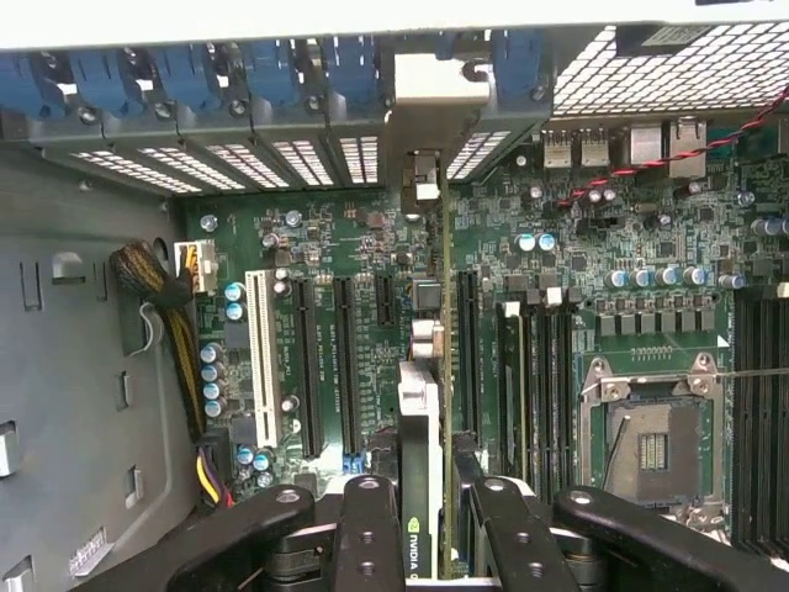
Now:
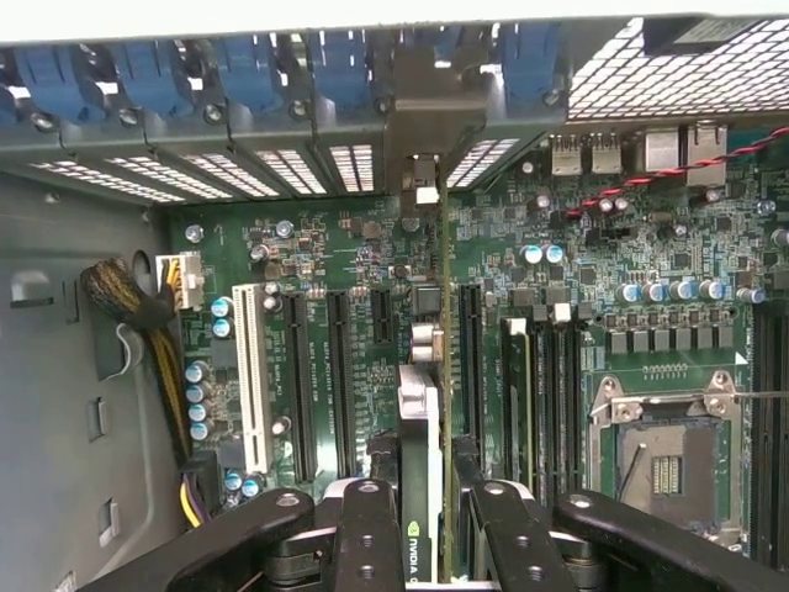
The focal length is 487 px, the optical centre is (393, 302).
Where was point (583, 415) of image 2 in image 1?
[574, 394]
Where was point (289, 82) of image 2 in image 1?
[305, 80]
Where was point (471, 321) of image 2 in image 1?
[469, 305]
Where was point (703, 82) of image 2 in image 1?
[679, 80]
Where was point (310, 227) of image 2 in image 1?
[317, 217]
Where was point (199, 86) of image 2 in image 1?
[225, 84]
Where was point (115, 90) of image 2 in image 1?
[150, 87]
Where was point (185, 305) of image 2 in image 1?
[201, 289]
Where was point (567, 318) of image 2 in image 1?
[559, 302]
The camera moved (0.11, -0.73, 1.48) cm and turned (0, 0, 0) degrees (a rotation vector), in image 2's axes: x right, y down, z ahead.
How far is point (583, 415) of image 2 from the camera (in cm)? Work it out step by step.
Same point in image 1: (574, 394)
Lens distortion: small
Without the rotation = (574, 394) rotated by (0, 0, 0) degrees = (574, 394)
Shift in y = 394 - 415 = -21 px
Pixels from centre = 394 - 302 = 92 px
Depth = (focal length * move down - pixels from centre * move ahead) / shift = (487 * (-0.73) - 92 * 1.48) / (-21) = (-355.51 - 136.16) / (-21) = -491.67 / (-21) = 23.4 cm
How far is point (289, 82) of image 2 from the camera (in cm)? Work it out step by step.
Same point in image 1: (305, 80)
Lens distortion: small
Without the rotation = (305, 80) rotated by (0, 0, 0) degrees = (305, 80)
Shift in x = 305 - 289 = 16 px
Pixels from centre = 305 - 393 = -88 px
Depth = (focal length * move right - pixels from centre * move ahead) / shift = (487 * 0.11 - (-88) * 1.48) / 16 = (53.57 - (-130.24)) / 16 = 183.81 / 16 = 11.5 cm
